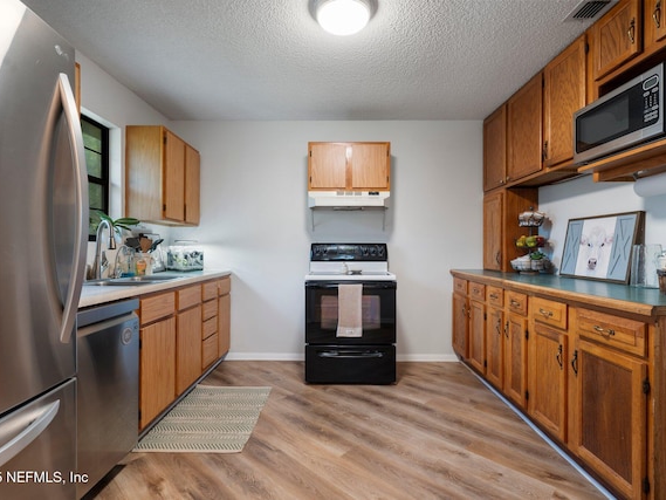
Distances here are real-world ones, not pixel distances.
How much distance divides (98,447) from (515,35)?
3.03 meters

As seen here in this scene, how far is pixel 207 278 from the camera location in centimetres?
275

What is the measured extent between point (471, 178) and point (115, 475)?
3515 mm

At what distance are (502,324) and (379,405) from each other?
1.04m

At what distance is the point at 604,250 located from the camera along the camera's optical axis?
2.22m

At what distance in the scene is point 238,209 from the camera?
344cm

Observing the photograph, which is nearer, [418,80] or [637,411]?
[637,411]

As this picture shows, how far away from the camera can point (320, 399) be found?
8.19 feet

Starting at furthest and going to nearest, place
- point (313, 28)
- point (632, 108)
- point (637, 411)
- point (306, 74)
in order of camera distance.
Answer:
point (306, 74) → point (313, 28) → point (632, 108) → point (637, 411)

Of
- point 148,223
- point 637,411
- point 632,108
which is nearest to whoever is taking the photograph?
point 637,411

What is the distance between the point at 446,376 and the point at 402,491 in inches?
61.7

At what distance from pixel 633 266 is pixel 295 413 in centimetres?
223

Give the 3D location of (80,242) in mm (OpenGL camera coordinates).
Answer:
(-810, 23, -1098)

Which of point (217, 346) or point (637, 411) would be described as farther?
point (217, 346)

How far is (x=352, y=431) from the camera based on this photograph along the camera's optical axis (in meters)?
2.06

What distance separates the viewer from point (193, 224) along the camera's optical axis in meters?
3.26

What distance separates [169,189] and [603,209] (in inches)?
125

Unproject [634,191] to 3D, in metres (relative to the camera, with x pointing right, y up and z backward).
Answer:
(1.70, 0.33, -1.93)

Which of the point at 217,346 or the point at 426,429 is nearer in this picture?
the point at 426,429

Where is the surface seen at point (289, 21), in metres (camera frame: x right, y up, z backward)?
(-0.24, 1.27, -1.91)

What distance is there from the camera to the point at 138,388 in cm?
181

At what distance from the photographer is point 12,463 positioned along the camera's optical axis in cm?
97

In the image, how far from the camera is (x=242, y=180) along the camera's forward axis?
3439 mm
